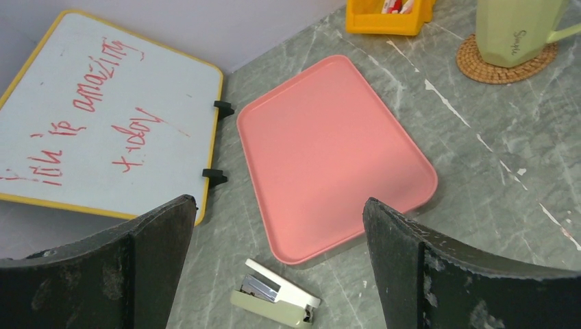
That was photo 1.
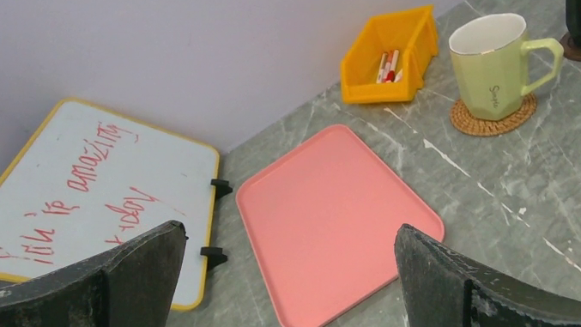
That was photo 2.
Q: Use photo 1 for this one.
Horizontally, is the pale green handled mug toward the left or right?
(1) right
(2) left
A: 1
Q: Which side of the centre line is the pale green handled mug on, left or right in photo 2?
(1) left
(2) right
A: 2
